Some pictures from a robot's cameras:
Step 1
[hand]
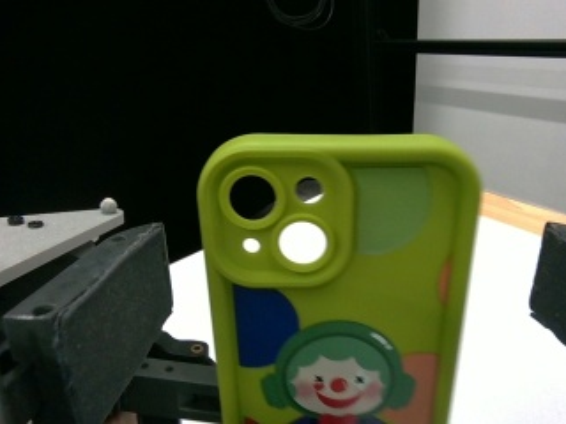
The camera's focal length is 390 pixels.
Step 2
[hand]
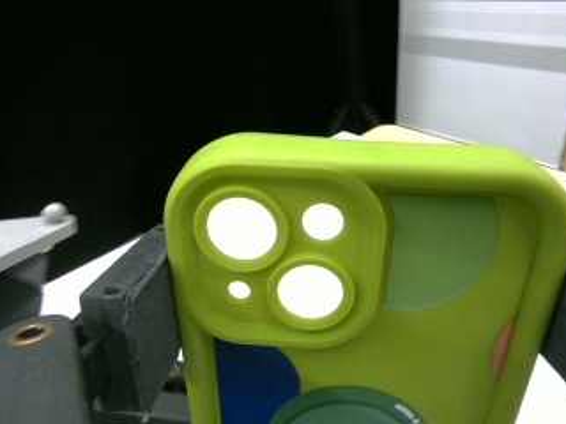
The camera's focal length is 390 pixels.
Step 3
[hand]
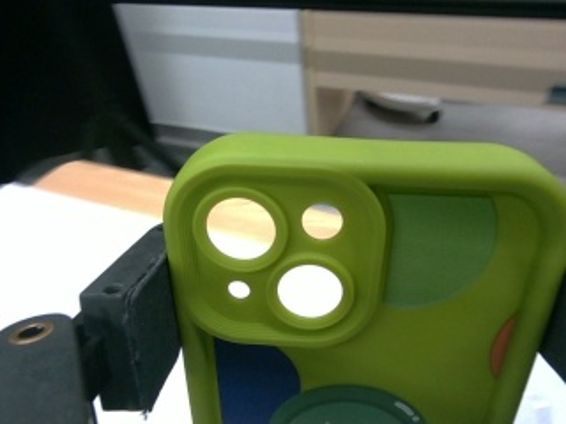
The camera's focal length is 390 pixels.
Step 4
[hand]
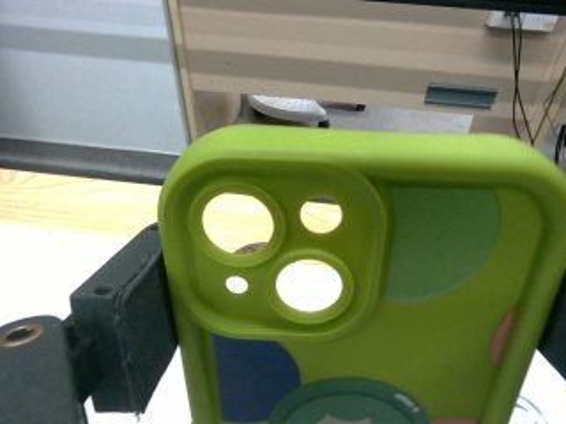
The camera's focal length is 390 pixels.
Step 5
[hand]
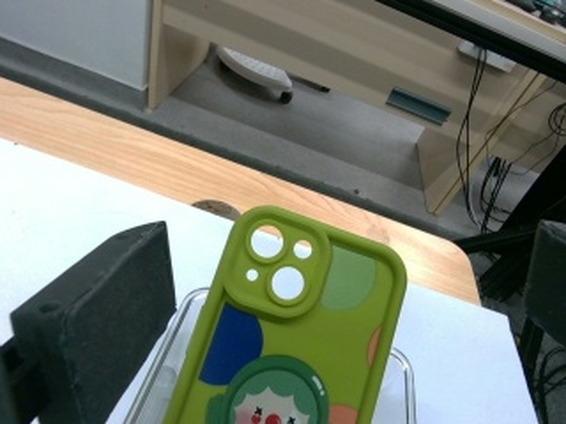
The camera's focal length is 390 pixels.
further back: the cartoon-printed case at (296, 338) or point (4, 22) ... point (4, 22)
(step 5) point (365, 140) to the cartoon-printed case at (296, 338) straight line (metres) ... 1.75
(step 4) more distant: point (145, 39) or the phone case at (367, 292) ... point (145, 39)
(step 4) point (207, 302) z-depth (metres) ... 0.07
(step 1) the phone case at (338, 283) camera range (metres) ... 0.11
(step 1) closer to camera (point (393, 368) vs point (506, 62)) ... point (393, 368)
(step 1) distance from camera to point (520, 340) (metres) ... 0.29
